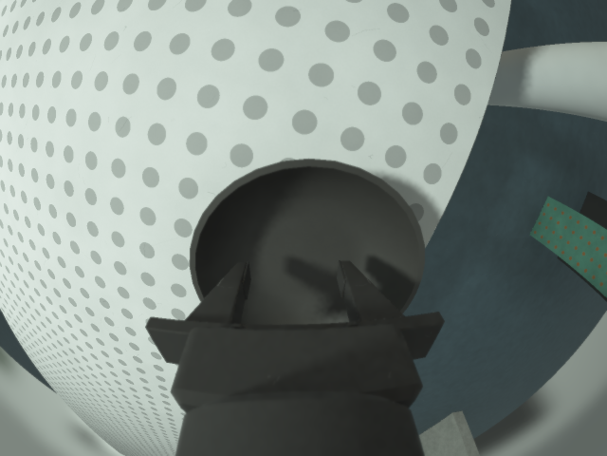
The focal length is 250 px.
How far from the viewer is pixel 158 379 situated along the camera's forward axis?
0.208 meters

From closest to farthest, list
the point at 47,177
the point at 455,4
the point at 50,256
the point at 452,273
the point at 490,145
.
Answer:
1. the point at 455,4
2. the point at 47,177
3. the point at 50,256
4. the point at 490,145
5. the point at 452,273

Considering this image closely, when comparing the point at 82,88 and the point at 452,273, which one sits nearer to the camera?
the point at 82,88

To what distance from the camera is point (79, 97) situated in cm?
9.4

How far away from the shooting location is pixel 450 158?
118mm

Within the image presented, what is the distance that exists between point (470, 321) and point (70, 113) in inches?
59.05

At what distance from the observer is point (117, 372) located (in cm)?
21.2

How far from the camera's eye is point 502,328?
1111mm

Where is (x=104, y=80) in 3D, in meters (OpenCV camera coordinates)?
(-0.112, -0.083, 0.093)

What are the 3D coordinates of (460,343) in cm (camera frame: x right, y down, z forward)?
(88.5, 65.0, 112.2)

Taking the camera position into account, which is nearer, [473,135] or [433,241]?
[473,135]

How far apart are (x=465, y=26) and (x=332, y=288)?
0.174 m

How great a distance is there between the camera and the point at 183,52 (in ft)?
0.305

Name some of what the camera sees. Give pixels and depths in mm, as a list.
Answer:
- bowl [307, 240]: 133 mm

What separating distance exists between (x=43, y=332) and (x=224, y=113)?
0.397 m

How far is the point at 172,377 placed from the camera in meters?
0.203

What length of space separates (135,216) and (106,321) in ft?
0.424

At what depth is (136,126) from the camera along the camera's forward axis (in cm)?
10.7
